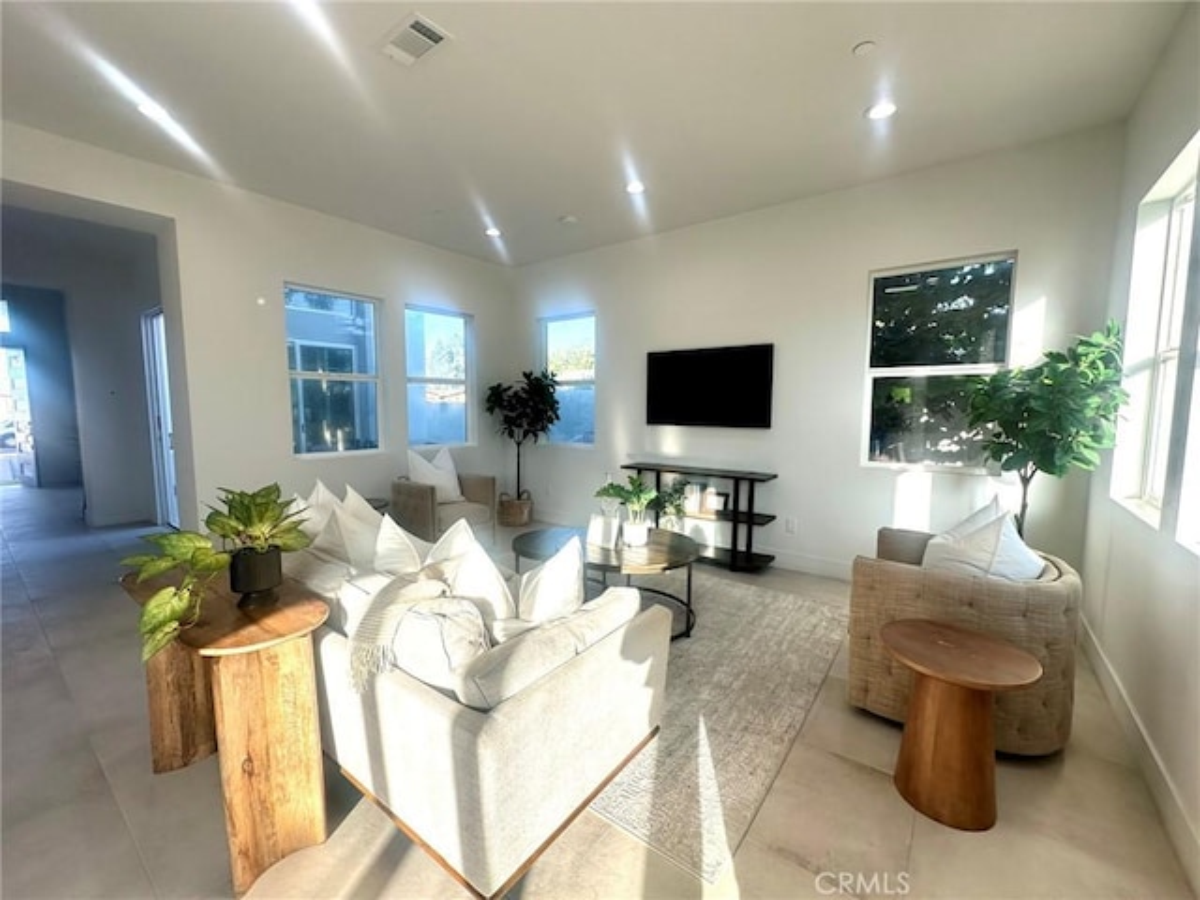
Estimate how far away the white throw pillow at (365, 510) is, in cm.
229.2
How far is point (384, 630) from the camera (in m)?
1.429
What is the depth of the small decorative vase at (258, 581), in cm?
148.2
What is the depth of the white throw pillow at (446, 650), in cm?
137.7
